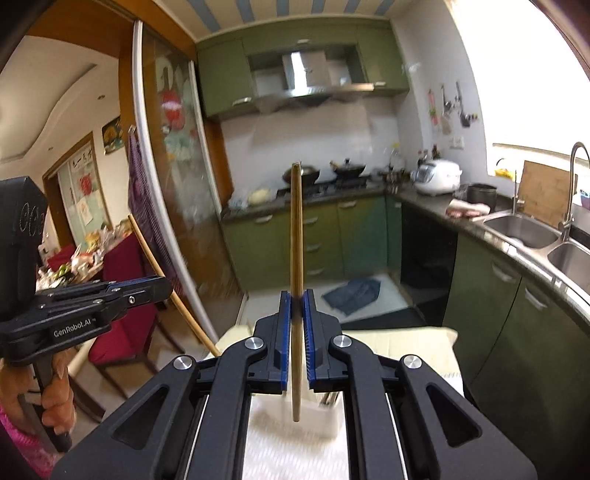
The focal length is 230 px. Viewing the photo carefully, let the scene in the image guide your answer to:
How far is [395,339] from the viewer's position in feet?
1.559

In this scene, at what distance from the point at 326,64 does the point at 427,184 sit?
1.295 metres

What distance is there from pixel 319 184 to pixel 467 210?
1.336m

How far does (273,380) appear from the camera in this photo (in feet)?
0.220

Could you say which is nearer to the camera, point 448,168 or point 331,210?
point 448,168

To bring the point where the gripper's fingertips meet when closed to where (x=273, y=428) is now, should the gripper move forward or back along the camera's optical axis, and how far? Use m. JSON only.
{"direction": "forward", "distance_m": 0.196}

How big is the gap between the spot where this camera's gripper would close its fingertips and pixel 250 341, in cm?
5.2

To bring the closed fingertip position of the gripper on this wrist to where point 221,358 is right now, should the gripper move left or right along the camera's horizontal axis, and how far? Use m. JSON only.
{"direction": "left", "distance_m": 0.026}

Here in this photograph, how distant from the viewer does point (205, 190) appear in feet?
5.023

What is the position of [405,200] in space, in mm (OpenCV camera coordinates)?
(711, -275, 1299)

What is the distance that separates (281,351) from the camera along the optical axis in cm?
7.8

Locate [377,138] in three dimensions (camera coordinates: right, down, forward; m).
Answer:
(0.839, -1.045, 1.974)

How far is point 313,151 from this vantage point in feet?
6.628

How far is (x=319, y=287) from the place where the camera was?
1.966 m

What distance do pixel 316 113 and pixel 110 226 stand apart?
9.276ft

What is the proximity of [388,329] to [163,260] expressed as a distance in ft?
4.879

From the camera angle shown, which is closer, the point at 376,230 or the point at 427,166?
the point at 427,166

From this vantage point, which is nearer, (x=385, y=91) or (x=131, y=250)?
(x=131, y=250)

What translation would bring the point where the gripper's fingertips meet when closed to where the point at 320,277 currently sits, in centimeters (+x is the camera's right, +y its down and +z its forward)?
(23.7, 25.2, 179.7)

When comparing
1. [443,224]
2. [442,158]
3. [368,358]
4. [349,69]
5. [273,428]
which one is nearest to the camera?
[368,358]

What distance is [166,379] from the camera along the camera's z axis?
0.181 ft

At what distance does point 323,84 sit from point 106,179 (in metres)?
2.670

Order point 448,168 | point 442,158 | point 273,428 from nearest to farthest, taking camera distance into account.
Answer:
point 273,428 < point 448,168 < point 442,158

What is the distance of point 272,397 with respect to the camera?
268 mm

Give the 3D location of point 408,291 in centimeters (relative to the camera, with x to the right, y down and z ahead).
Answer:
(84.9, 34.7, 150.7)

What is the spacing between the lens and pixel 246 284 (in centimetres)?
196.4

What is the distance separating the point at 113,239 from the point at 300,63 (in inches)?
84.22
